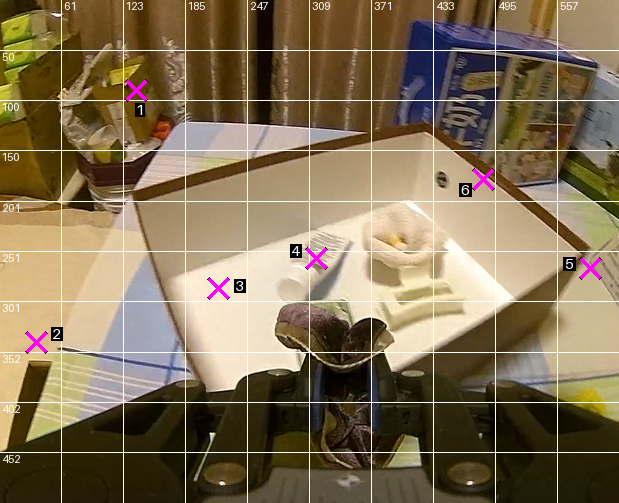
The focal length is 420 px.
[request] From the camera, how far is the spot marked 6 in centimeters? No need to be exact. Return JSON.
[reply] {"value_cm": 42}
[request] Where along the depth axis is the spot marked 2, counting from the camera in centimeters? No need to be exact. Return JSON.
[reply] {"value_cm": 66}
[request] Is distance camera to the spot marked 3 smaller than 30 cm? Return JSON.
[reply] {"value": false}
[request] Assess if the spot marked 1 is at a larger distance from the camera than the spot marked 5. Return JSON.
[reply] {"value": true}
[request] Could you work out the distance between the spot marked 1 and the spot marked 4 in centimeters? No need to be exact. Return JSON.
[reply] {"value_cm": 83}
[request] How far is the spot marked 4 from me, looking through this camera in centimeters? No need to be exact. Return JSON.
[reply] {"value_cm": 42}
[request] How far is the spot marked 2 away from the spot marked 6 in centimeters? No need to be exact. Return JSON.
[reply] {"value_cm": 79}
